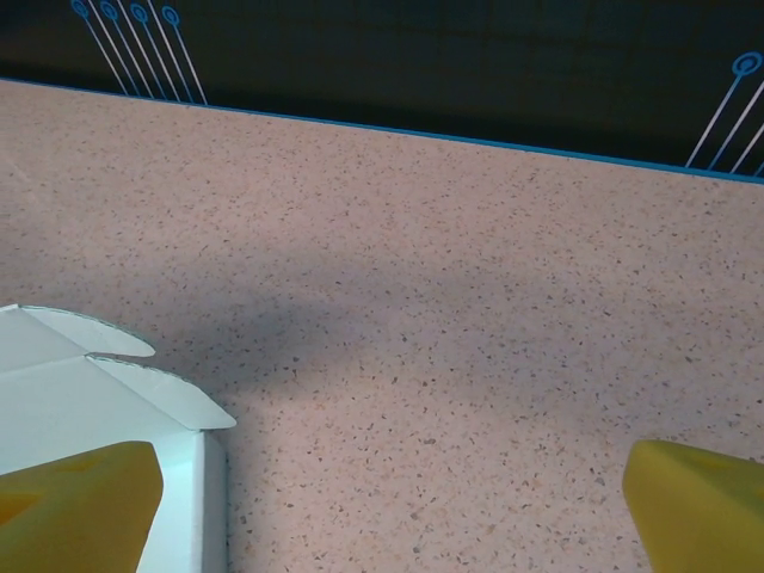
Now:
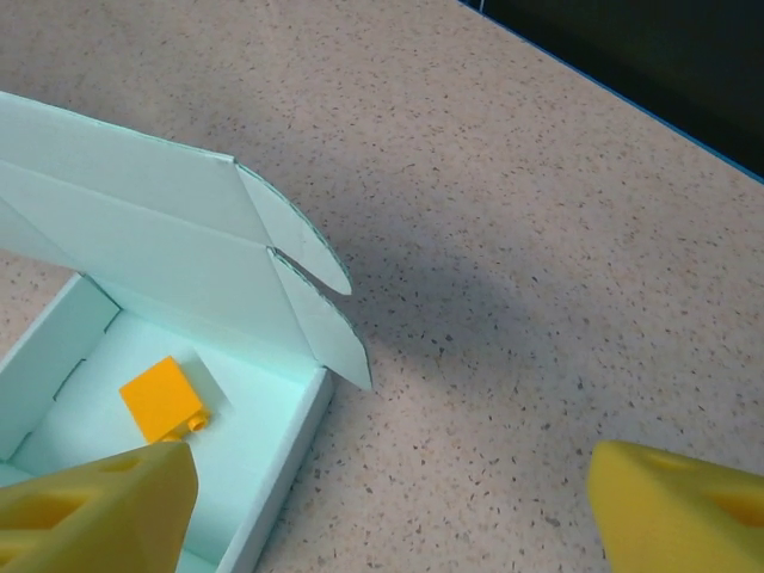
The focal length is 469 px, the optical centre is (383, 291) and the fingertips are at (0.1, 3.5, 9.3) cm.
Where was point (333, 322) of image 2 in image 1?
[168, 382]
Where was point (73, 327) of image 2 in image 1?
out of view
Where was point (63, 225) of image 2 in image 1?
out of view
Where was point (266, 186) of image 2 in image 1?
[51, 311]
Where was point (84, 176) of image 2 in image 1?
out of view
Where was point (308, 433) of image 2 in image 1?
[218, 493]
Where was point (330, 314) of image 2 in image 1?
[161, 378]
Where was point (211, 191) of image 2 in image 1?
[16, 336]
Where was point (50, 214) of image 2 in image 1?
out of view
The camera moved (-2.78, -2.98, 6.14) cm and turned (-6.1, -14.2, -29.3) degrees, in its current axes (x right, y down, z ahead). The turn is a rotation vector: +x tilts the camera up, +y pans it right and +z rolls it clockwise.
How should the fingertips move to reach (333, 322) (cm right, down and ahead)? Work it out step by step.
In image 1: (168, 382)
Lens distortion: small
Corrected for the turn = (168, 382) rotated by (6.1, 14.2, 29.3) degrees = (290, 249)
Shift in y = 249 - 322 = -73 px
Pixels from centre = 249 - 291 = -42 px
Depth = (focal length * move down - pixels from centre * move ahead) / shift = (469 * (-2.98) - (-42) * 6.14) / (-73) = (-1397.62 - (-257.88)) / (-73) = -1139.74 / (-73) = 15.6 cm
Right of the camera = (x - centre x) * depth / focal length = (333 - 383) * 15.6 / 469 = -1.7 cm
Down from the camera = (y - centre y) * depth / focal length = (322 - 291) * 15.6 / 469 = 1.0 cm
Offset = (right, down, depth) - fingertips = (-1.7, 1.0, 15.6) - (0.1, 3.5, 9.3) = (-1.8, -2.5, 6.3) cm
Between the fingers? no
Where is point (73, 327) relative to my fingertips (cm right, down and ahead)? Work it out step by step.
In image 1: out of view, so can't triangulate
Estimated depth ≈ 26.0 cm
Right of the camera ≈ -17.4 cm
Down from the camera ≈ 2.0 cm
Offset = (right, down, depth) - fingertips = (-17.4, 2.0, 26.0) - (0.1, 3.5, 9.3) = (-17.5, -1.5, 16.7) cm
Between the fingers? no
